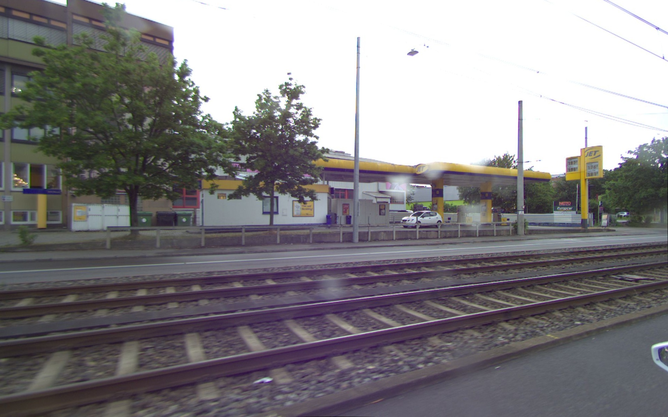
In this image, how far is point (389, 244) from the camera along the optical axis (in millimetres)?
18834

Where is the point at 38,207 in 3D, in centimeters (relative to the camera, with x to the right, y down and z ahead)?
(-2108, -26, 2418)

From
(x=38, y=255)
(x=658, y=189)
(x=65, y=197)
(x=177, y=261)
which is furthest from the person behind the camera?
(x=658, y=189)

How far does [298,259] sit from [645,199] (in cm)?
6079

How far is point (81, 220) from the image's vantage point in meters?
23.9

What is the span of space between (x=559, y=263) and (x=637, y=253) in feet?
19.0

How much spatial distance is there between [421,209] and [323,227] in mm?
11469

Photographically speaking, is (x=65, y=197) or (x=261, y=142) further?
(x=65, y=197)

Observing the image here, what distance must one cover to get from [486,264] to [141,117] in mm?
15079

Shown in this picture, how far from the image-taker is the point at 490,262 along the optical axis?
11178 mm

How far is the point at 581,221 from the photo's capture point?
42263 mm

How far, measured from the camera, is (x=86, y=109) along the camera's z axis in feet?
46.7

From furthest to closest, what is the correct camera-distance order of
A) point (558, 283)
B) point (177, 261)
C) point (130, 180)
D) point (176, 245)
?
1. point (176, 245)
2. point (130, 180)
3. point (177, 261)
4. point (558, 283)

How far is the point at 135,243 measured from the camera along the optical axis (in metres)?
16.0

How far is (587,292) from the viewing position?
628 centimetres

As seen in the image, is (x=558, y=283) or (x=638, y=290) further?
(x=558, y=283)

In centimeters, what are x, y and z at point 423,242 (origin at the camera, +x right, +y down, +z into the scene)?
(529, 184, 2083)

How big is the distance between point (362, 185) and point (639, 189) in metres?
39.2

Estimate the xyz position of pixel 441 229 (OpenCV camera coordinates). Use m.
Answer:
(7.65, 1.27, 25.01)

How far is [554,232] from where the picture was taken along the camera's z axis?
29150 mm

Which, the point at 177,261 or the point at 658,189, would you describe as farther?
the point at 658,189

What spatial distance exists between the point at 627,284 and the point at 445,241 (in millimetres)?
14243

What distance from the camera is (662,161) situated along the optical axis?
46893 mm
